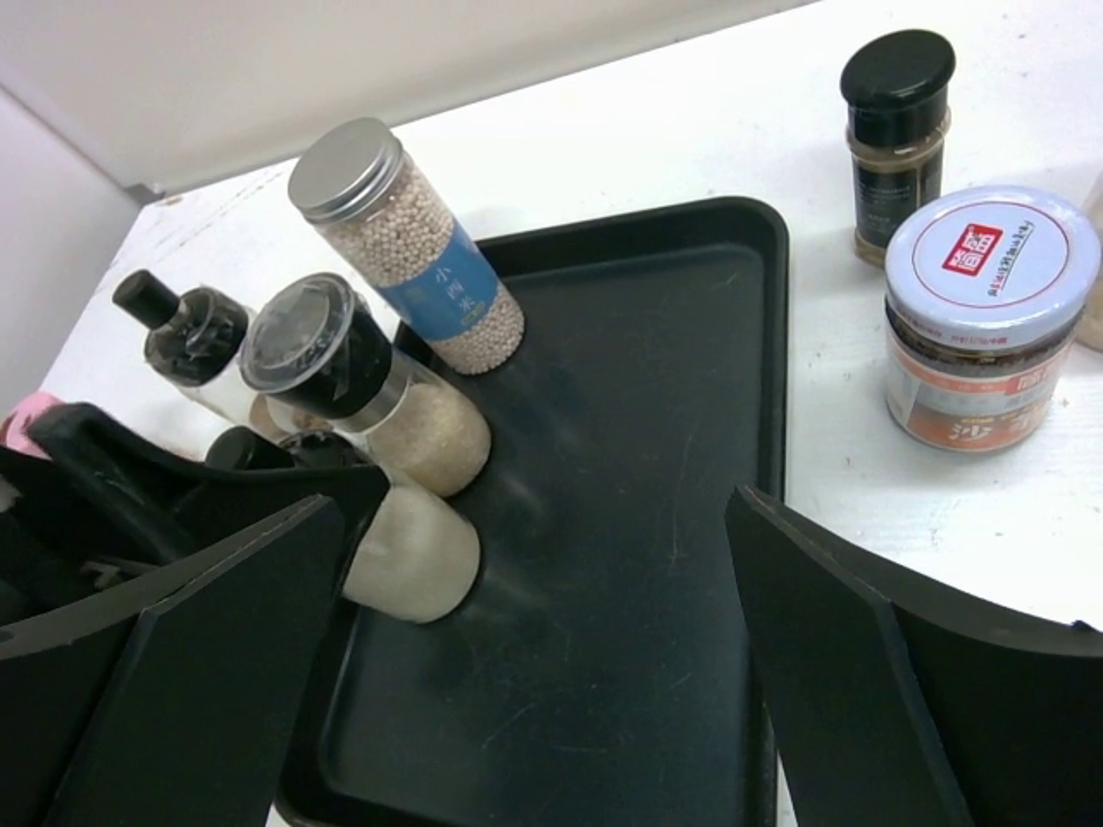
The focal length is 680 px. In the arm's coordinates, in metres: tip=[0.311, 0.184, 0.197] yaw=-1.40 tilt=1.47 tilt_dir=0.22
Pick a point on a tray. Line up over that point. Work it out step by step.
Tray: pixel (583, 696)
Where the gripper would land: (719, 678)
Offset right in the image ~ -0.062 m
Offset up in the image ~ -0.001 m
Image right, in the arm's axes = (cos(yaw), sin(yaw)) = (cos(-1.40), sin(-1.40)) = (0.170, -0.985)
Image up, in the arm's axes = (-sin(yaw), cos(yaw)) = (0.985, 0.170)
Move = offset right * image right + offset up * image up = -0.062 * (0.170, -0.985) + (-0.001) * (0.985, 0.170) = (-0.012, 0.061) m
New position = tip + move = (0.311, 0.184) + (-0.012, 0.061) = (0.299, 0.245) m
Length of the move = sqrt((-0.012)**2 + 0.061**2) = 0.062 m
Lined up before moving (within 0.02 m)? 0.062 >= 0.02, so no
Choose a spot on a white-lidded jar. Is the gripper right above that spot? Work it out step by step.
White-lidded jar: pixel (993, 266)
Where the gripper would land: (719, 678)
Offset right in the image ~ 0.126 m
Offset up in the image ~ 0.097 m
Image right, in the arm's axes = (cos(yaw), sin(yaw)) = (cos(-1.40), sin(-1.40)) = (0.170, -0.985)
Image up, in the arm's axes = (-sin(yaw), cos(yaw)) = (0.985, 0.170)
Move = offset right * image right + offset up * image up = 0.126 * (0.170, -0.985) + 0.097 * (0.985, 0.170) = (0.117, -0.108) m
New position = tip + move = (0.311, 0.184) + (0.117, -0.108) = (0.428, 0.076) m
Length of the move = sqrt(0.117**2 + (-0.108)**2) = 0.159 m
Lined up (within 0.02 m)? 0.159 >= 0.02, so no
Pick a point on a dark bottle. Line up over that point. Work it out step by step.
Dark bottle: pixel (893, 85)
Where the gripper would land: (719, 678)
Offset right in the image ~ 0.121 m
Offset up in the image ~ 0.187 m
Image right, in the arm's axes = (cos(yaw), sin(yaw)) = (cos(-1.40), sin(-1.40)) = (0.170, -0.985)
Image up, in the arm's axes = (-sin(yaw), cos(yaw)) = (0.985, 0.170)
Move = offset right * image right + offset up * image up = 0.121 * (0.170, -0.985) + 0.187 * (0.985, 0.170) = (0.205, -0.087) m
New position = tip + move = (0.311, 0.184) + (0.205, -0.087) = (0.516, 0.097) m
Length of the move = sqrt(0.205**2 + (-0.087)**2) = 0.223 m
Lined up before moving (within 0.02 m)? 0.223 >= 0.02, so no
